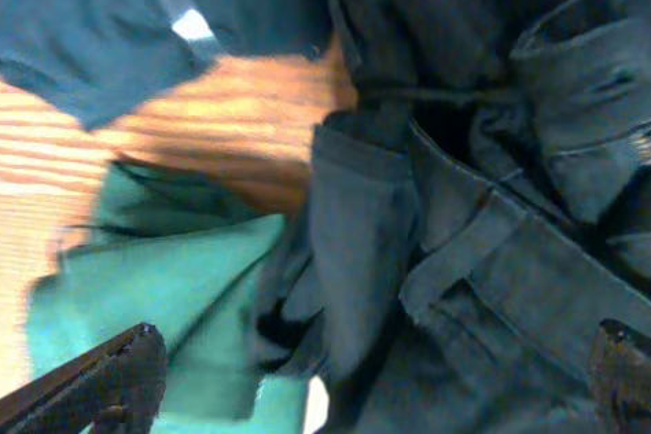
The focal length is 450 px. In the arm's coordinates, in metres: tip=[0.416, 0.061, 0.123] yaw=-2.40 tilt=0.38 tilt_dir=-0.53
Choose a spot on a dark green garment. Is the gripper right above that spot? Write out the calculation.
Dark green garment: pixel (164, 268)
Going straight down, the gripper lands at: (387, 258)
Error right in the image ≈ -0.090 m
Error up in the image ≈ -0.007 m
Image right, in the arm's axes = (cos(yaw), sin(yaw)) = (cos(-2.40), sin(-2.40)) = (-0.737, -0.675)
Image up, in the arm's axes = (-sin(yaw), cos(yaw)) = (0.675, -0.737)
Move = error right × image right + error up × image up = -0.090 × (-0.737, -0.675) + (-0.007) × (0.675, -0.737) = (0.062, 0.066) m
New position = tip + move = (0.416, 0.061) + (0.062, 0.066) = (0.478, 0.127) m
Distance to move = √(0.062² + 0.066²) = 0.091 m
Lined up (within 0.02 m)? 0.091 ≥ 0.02, so no
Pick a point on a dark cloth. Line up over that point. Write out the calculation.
Dark cloth: pixel (87, 48)
Going straight down, the gripper lands at: (387, 258)
Error right in the image ≈ -0.132 m
Error up in the image ≈ 0.083 m
Image right, in the arm's axes = (cos(yaw), sin(yaw)) = (cos(-2.40), sin(-2.40)) = (-0.737, -0.675)
Image up, in the arm's axes = (-sin(yaw), cos(yaw)) = (0.675, -0.737)
Move = error right × image right + error up × image up = -0.132 × (-0.737, -0.675) + 0.083 × (0.675, -0.737) = (0.153, 0.028) m
New position = tip + move = (0.416, 0.061) + (0.153, 0.028) = (0.569, 0.089) m
Distance to move = √(0.153² + 0.028²) = 0.156 m
Lined up before moving (within 0.02 m)? 0.156 ≥ 0.02, so no
